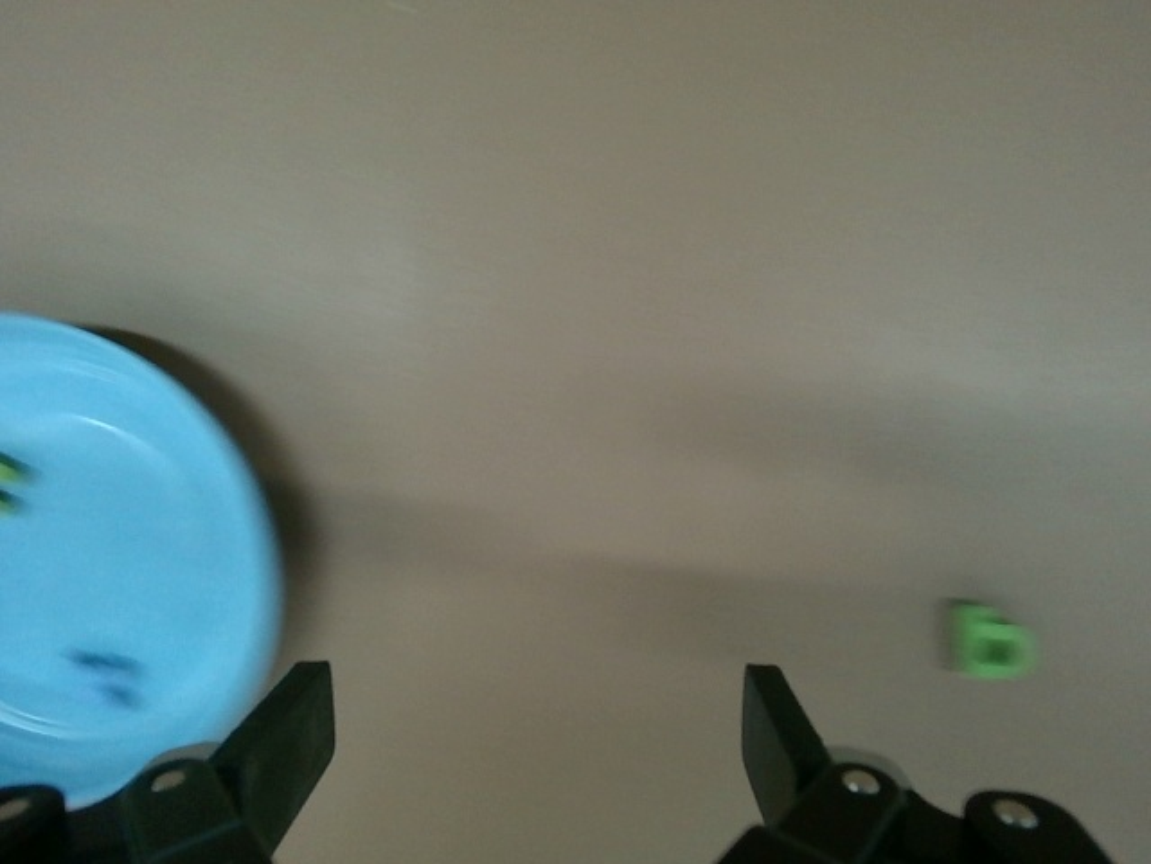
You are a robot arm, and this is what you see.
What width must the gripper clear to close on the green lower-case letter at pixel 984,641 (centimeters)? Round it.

about 3 cm

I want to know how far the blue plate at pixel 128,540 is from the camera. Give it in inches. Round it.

about 11 in

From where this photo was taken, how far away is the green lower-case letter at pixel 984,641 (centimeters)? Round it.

about 29 cm

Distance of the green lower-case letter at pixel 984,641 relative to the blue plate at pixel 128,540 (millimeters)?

about 360 mm

